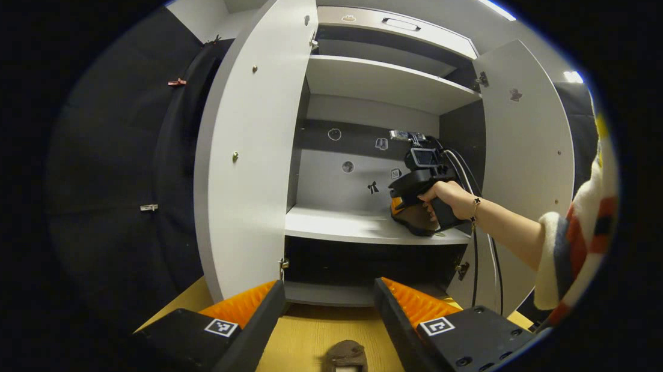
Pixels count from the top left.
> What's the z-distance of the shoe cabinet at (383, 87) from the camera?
49 cm.
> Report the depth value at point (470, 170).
43 cm.
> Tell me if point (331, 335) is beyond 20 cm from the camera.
Yes.
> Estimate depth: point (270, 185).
27 cm.
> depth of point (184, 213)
75 cm.
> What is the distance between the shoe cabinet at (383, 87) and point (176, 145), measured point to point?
94 cm.
